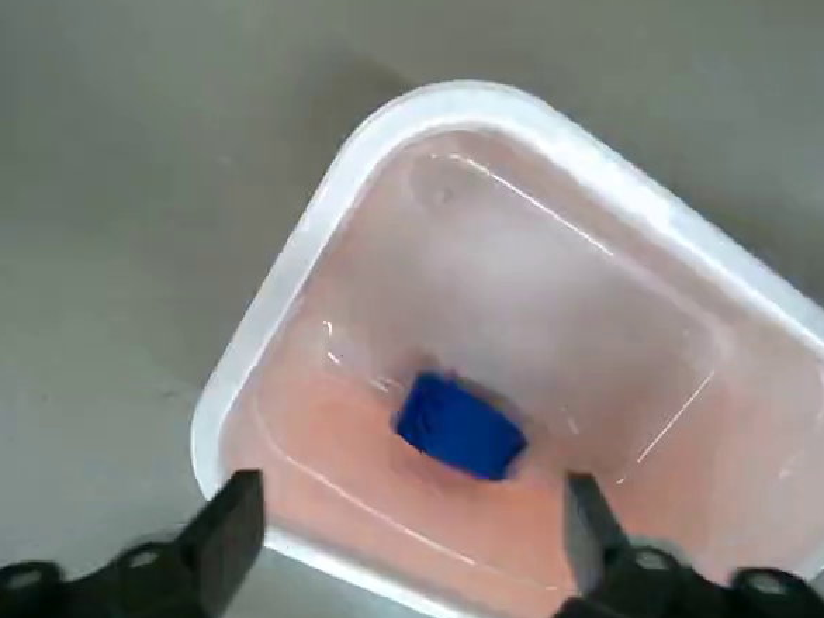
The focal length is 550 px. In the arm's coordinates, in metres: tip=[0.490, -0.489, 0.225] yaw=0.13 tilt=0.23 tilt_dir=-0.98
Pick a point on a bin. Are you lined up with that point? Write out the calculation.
Bin: at (474, 241)
Going straight down, the gripper lands at: (405, 275)
Gap right in the picture: about 0.045 m
Gap up in the picture: about 0.021 m
Picture right, in the arm's axes = (cos(yaw), sin(yaw)) = (cos(0.13), sin(0.13)) = (0.992, 0.130)
Picture up, in the arm's axes = (-sin(yaw), cos(yaw)) = (-0.130, 0.992)
Move = gap right * picture right + gap up * picture up = 0.045 * (0.992, 0.130) + 0.021 * (-0.130, 0.992) = (0.042, 0.027) m
New position = tip + move = (0.490, -0.489) + (0.042, 0.027) = (0.532, -0.462) m
Distance to move = sqrt(0.042^2 + 0.027^2) = 0.050 m
Lined up (within 0.02 m)? 0.050 >= 0.02, so no
